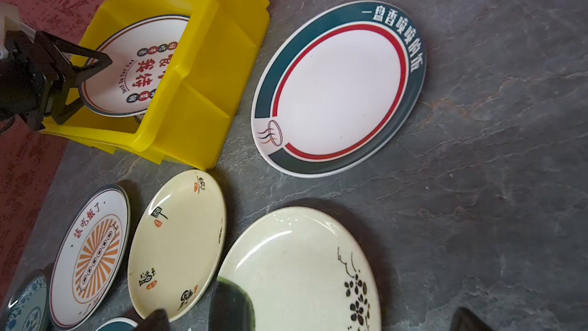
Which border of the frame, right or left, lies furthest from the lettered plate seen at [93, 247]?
right
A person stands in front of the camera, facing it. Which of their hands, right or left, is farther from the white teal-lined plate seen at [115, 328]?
left
